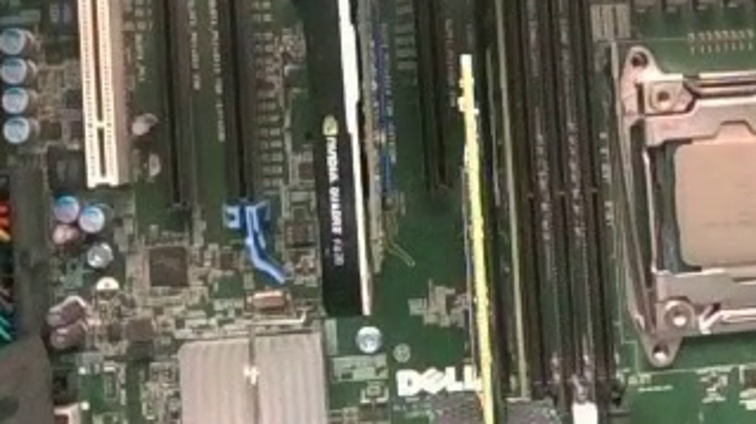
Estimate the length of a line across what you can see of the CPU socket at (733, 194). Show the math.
Actual span ~ 8.4 cm
Opposite edges: (720, 71), (748, 330)
Apparent span = sqrt((748 - 720)**2 + (330 - 71)**2) = 261 px
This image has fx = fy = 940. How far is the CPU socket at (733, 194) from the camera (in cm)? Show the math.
Depth = focal length * actual span / apparent span = 940 * 8.4 / 261 = 30.3 cm
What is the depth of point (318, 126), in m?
0.23
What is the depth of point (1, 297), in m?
0.27
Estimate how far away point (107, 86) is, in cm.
28.1
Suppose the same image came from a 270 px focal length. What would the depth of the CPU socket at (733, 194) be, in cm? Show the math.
Depth = focal length * actual span / apparent span = 270 * 8.4 / 261 = 8.7 cm
